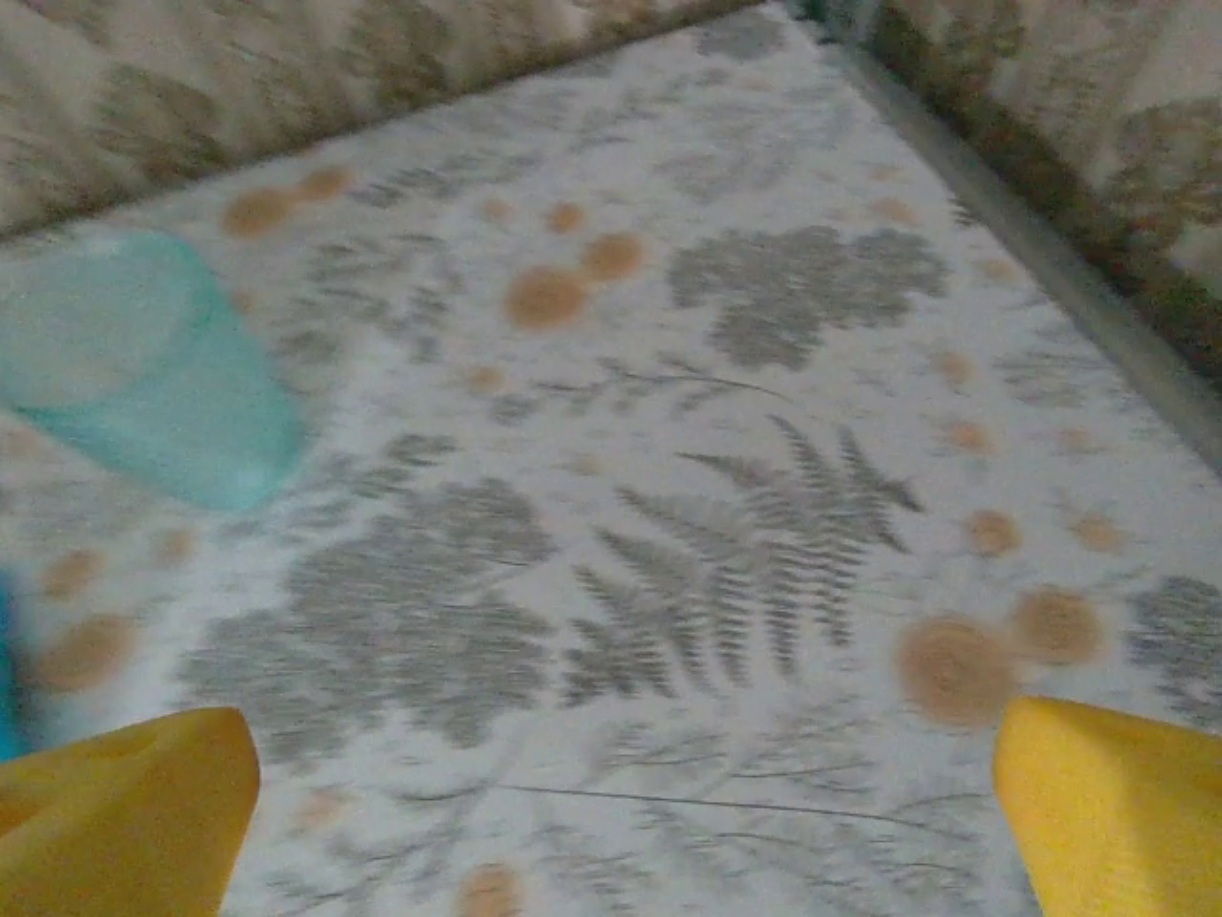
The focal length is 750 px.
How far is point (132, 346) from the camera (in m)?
0.27
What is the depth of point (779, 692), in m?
0.26
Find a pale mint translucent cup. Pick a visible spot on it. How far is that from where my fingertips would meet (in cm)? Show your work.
Where the fingertips would meet: pixel (626, 742), depth ~ 9.3 cm
Pale mint translucent cup: pixel (128, 358), depth ~ 27.0 cm
Forward = object depth - fingertip depth = 27.0 - 9.3 = 17.7 cm
Right of the fingertips ~ -18.0 cm
Down from the fingertips ~ -7.2 cm
Total distance = sqrt(forward**2 + right**2 + down**2) = sqrt(17.7**2 + (-18.0)**2 + (-7.2)**2) = 26.3 cm
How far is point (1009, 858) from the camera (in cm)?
23.3
